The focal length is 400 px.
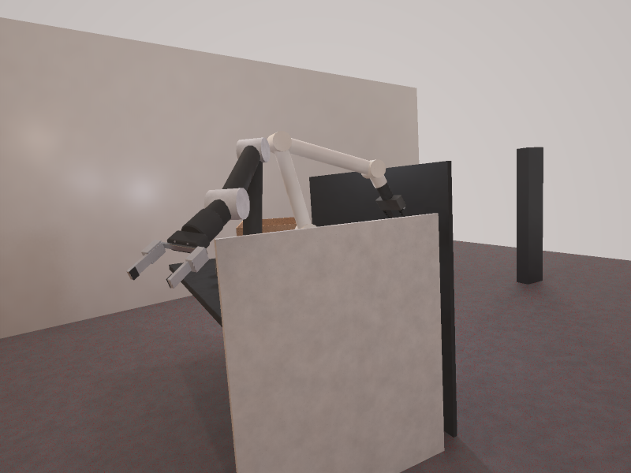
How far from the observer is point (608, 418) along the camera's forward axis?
166.2cm

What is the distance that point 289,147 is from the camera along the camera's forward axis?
1.38m

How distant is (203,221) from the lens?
0.88 m

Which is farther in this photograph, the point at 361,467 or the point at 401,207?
the point at 401,207

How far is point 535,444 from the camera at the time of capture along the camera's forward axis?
1532 millimetres

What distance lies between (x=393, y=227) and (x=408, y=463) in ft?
2.86

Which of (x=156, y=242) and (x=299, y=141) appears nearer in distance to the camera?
(x=156, y=242)

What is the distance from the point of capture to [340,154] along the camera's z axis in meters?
1.45

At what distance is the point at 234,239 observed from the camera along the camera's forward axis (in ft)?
3.52

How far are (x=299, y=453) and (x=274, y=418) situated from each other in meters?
0.16

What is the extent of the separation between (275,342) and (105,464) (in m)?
1.02

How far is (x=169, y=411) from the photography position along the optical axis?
193.7 centimetres

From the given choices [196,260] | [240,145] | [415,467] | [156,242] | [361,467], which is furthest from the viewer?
[415,467]

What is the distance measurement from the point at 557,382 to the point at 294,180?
1.68m

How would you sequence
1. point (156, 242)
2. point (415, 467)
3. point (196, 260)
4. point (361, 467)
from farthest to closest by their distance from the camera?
point (415, 467)
point (361, 467)
point (156, 242)
point (196, 260)

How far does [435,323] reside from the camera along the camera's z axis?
145.2 centimetres

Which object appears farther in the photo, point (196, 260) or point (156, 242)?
point (156, 242)

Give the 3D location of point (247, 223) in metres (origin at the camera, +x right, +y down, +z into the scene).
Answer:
(-0.212, -0.041, 1.231)

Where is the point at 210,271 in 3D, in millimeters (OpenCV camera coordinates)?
(-488, 164, 1846)

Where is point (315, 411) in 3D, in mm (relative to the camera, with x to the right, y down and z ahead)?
(-1, 548, 1239)

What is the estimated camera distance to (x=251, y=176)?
111.5 cm

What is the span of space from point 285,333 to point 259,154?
556mm

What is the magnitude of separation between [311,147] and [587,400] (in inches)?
66.70
